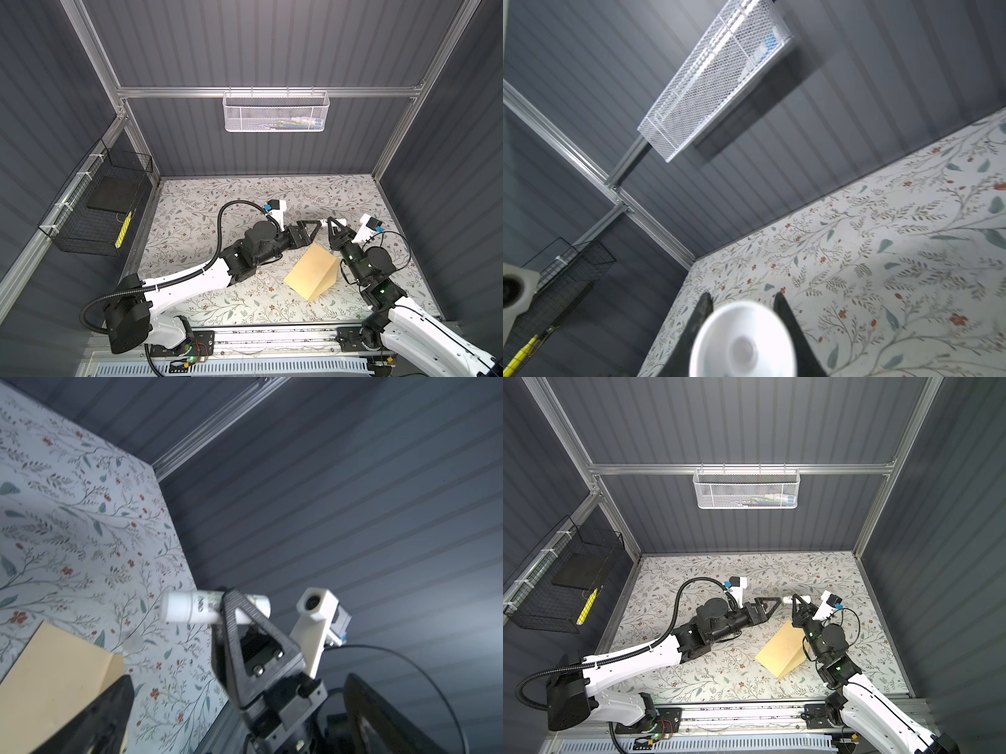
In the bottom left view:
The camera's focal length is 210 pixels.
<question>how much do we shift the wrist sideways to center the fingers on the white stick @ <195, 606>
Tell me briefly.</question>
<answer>Estimate: 0.031 meters left.</answer>
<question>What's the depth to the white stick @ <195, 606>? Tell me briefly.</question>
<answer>The white stick @ <195, 606> sits about 0.162 meters away.</answer>
